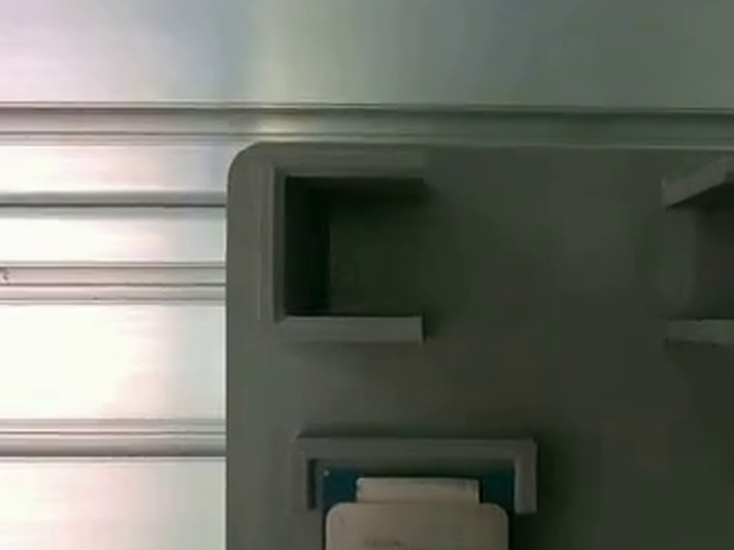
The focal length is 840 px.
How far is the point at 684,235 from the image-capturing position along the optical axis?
0.202 meters

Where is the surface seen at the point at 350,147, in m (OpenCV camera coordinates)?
(-0.004, -0.032, 0.212)

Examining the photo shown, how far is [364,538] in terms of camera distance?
0.190 meters

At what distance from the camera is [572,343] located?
0.203m

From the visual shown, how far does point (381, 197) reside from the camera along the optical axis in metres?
0.204

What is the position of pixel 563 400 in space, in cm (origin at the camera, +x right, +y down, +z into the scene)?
(4.9, 3.1, 20.3)

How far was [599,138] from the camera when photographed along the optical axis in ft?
0.697

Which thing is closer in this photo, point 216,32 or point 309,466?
point 309,466

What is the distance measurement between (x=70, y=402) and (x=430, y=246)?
99mm

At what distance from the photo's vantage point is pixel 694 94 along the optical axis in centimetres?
21.1

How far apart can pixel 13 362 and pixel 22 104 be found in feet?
0.213

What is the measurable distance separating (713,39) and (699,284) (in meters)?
0.064

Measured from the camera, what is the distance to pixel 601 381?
0.665 feet

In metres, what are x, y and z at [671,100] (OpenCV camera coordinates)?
(0.078, -0.044, 0.211)

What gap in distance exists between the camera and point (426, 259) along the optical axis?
206mm

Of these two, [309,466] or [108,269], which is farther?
[108,269]

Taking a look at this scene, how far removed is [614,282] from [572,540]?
65mm

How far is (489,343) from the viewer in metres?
0.204

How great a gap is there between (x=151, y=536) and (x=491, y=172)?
0.126m

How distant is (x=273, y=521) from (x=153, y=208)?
8.4cm
